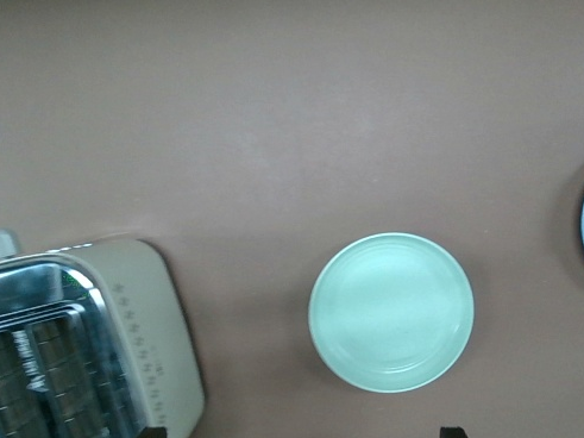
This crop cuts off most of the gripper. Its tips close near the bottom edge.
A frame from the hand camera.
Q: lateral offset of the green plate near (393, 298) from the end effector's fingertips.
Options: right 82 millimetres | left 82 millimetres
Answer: right 82 millimetres
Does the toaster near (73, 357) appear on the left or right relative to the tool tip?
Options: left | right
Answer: left
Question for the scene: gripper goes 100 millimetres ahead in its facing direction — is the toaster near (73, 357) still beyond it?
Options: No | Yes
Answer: Yes
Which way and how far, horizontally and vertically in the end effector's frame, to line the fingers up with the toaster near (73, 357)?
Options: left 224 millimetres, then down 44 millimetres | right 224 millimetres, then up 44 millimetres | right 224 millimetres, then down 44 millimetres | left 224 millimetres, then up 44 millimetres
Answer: left 224 millimetres, then down 44 millimetres
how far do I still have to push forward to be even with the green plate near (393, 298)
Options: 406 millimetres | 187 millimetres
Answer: 406 millimetres
